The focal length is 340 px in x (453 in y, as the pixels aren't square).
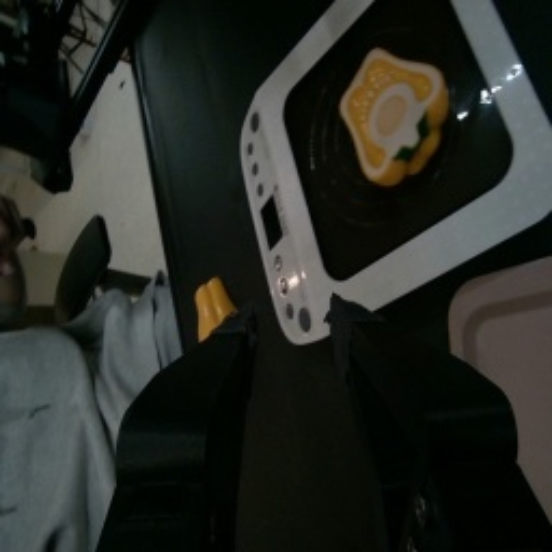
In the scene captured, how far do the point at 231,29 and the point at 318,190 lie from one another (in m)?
0.204

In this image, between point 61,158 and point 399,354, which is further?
point 61,158

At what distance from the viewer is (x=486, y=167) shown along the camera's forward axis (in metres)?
0.185

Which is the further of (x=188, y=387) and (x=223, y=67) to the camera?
(x=223, y=67)

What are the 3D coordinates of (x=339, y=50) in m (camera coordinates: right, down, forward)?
(0.046, -0.125, 0.250)

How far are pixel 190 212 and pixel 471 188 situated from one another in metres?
0.278

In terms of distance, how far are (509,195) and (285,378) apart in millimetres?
187

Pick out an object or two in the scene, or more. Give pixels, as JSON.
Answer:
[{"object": "scale", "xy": [399, 152]}]

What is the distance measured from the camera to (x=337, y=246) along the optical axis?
23.3cm

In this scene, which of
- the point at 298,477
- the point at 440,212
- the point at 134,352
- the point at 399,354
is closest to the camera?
the point at 399,354

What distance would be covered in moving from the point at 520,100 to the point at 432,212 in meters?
0.059

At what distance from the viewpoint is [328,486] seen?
0.840 feet

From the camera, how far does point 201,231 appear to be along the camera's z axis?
36.2cm

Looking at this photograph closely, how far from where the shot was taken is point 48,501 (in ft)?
1.553

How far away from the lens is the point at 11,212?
528 millimetres

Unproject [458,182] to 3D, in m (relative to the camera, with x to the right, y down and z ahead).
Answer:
(0.103, -0.040, 0.193)

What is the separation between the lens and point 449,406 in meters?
0.072

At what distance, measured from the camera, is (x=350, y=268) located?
22.7cm
